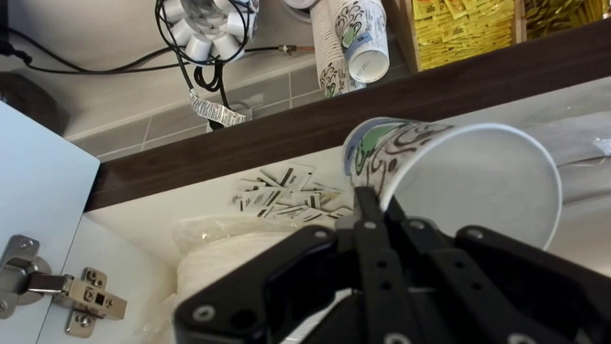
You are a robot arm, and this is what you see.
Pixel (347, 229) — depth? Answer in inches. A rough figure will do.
around 5 inches
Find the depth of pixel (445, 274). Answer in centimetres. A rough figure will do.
around 9 centimetres
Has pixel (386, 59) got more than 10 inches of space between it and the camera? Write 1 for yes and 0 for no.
1
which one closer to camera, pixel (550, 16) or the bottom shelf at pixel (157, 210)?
the bottom shelf at pixel (157, 210)
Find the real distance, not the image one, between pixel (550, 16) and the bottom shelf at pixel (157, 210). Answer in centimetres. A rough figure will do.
around 65 centimetres
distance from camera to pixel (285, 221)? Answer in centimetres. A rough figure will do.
around 35 centimetres
